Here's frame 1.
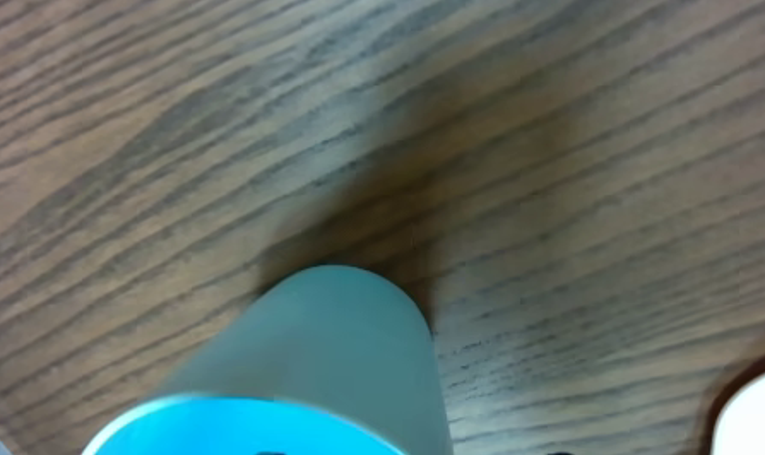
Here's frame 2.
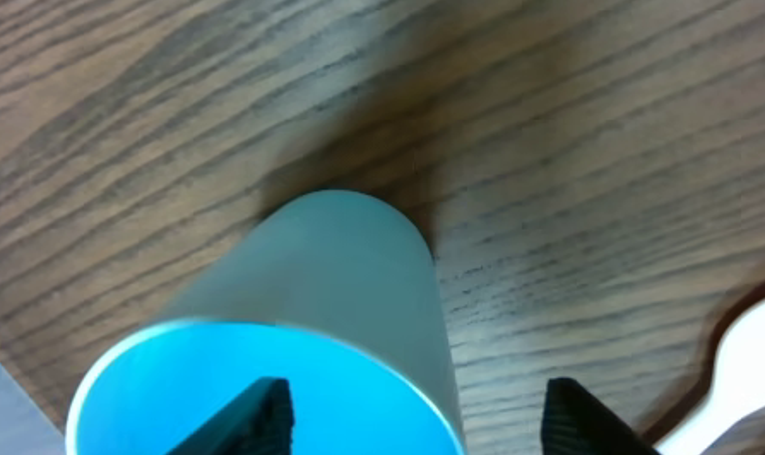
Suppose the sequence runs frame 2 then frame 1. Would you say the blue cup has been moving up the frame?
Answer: No.
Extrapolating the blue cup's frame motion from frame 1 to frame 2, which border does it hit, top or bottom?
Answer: Top.
